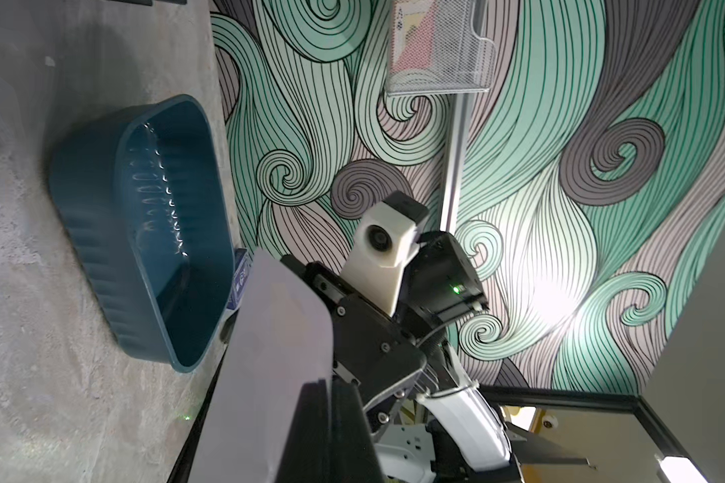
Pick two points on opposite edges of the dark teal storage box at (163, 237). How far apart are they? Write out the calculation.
Real size ≈ 16.2 cm
Opposite edges: (79, 259), (227, 222)
Size in the image = √((227 − 79)² + (259 − 222)²) = 153 px
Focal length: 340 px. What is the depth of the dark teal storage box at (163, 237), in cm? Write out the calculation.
Depth = focal length × real size ÷ size in the image = 340 × 16.2 ÷ 153 = 36.0 cm
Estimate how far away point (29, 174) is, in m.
0.237
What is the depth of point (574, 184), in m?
0.642
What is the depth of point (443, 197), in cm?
64.7
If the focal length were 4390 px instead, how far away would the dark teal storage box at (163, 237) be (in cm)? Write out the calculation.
Depth = focal length × real size ÷ size in the image = 4390 × 16.2 ÷ 153 = 464.8 cm
